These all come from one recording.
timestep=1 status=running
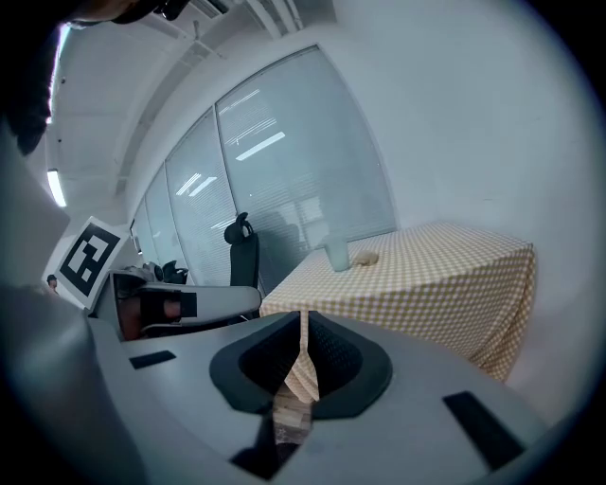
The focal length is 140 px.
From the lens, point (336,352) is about 2.7 inches away.
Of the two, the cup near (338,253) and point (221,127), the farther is point (221,127).
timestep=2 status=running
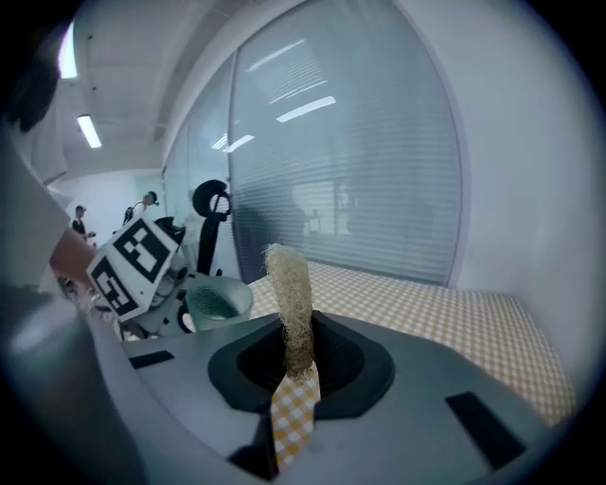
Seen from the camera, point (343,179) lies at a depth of 17.9 inches.
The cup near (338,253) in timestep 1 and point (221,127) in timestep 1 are 57.4 inches apart.
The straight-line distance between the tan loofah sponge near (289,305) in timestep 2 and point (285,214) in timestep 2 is 22.5 inches.
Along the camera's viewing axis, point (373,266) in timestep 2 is 18.3 inches out.
